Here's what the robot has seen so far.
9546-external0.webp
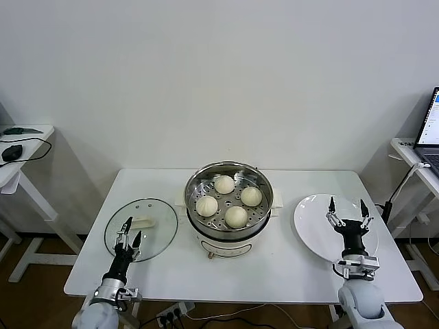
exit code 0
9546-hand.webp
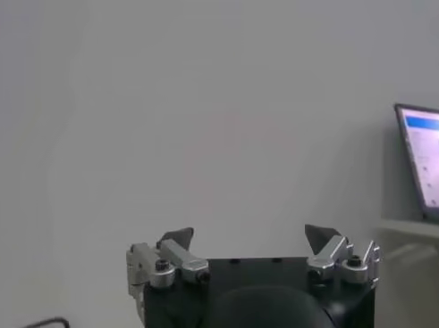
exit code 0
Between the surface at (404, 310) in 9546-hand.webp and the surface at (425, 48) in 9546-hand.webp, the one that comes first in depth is the surface at (404, 310) in 9546-hand.webp.
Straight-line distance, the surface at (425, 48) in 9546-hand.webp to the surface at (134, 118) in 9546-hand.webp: 71.8 cm.
